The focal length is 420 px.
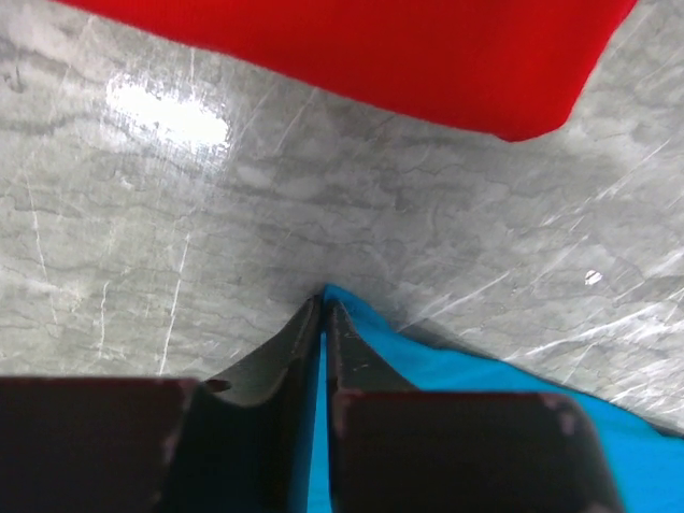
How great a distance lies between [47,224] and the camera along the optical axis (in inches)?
4.88

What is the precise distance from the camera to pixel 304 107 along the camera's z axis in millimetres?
111

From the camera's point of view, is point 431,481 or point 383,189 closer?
point 431,481

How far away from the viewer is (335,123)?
0.114 metres

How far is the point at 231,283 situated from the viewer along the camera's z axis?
0.142 m

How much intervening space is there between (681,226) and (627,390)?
0.313 ft

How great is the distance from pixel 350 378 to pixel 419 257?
2.78 inches

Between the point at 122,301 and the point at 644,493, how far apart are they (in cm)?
31.8

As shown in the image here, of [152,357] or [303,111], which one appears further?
[152,357]

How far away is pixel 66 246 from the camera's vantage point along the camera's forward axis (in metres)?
0.129

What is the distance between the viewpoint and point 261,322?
0.504ft

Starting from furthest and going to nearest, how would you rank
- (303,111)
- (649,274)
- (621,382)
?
(621,382) > (649,274) > (303,111)

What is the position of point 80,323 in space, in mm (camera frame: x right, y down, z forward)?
(-93, 24, 147)

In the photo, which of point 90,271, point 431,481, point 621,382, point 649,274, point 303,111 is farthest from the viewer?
point 621,382

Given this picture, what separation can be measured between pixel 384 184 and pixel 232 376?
72mm

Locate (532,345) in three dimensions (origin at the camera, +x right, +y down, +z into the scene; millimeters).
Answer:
(79, 37, 174)

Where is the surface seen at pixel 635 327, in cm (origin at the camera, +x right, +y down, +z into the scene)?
(12.1, 2.9, 17.3)

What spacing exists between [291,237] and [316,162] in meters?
0.026

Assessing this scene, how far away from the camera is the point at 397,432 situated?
0.031m

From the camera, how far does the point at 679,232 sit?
0.145 meters

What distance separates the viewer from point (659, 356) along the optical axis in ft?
0.610

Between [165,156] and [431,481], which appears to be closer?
[431,481]

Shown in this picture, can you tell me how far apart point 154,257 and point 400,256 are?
3.15 inches
